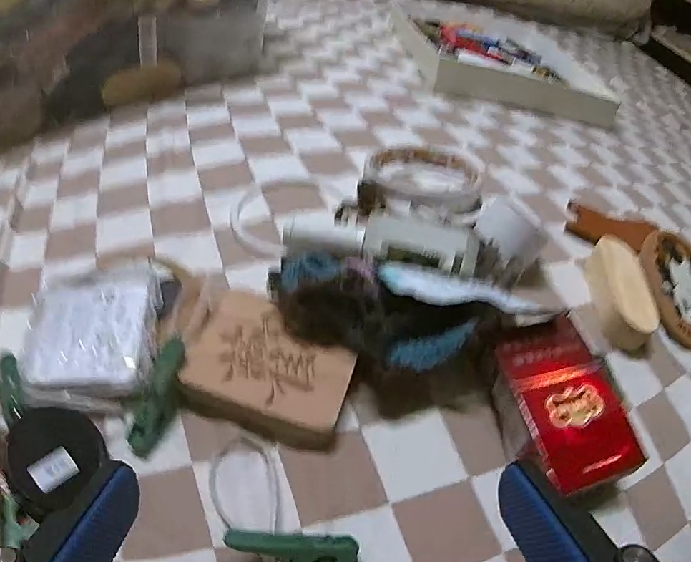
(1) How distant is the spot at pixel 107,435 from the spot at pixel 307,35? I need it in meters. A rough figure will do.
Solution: The distance is about 0.59 m.
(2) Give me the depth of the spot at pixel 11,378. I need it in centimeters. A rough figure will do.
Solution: It's roughly 16 cm from the lens.
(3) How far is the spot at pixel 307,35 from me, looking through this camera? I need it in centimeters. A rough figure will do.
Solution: Around 57 cm.
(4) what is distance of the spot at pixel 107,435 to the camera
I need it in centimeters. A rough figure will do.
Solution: Estimated at 17 cm.
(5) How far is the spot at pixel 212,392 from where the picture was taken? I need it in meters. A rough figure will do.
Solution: About 0.18 m.
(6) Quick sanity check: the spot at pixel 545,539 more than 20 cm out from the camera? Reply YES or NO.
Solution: NO
